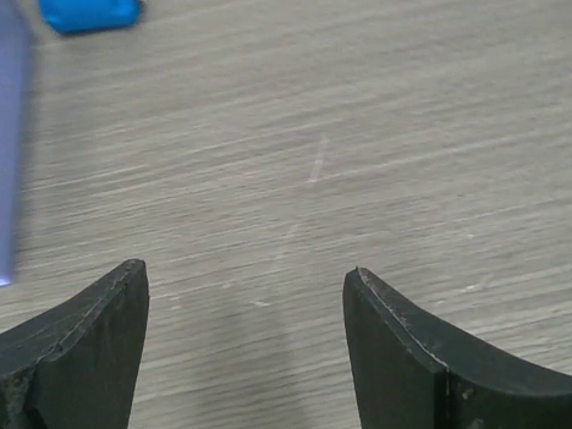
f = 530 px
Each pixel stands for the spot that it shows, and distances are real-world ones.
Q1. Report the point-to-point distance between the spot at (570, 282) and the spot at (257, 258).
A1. 14.7 centimetres

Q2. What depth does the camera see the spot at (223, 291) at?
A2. 25.2 centimetres

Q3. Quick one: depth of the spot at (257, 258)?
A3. 25.9 centimetres

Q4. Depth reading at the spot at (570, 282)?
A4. 25.2 centimetres

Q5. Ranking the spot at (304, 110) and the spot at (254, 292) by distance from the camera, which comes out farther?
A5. the spot at (304, 110)

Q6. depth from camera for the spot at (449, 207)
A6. 26.8 centimetres

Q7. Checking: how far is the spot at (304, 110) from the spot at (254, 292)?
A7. 10.5 centimetres

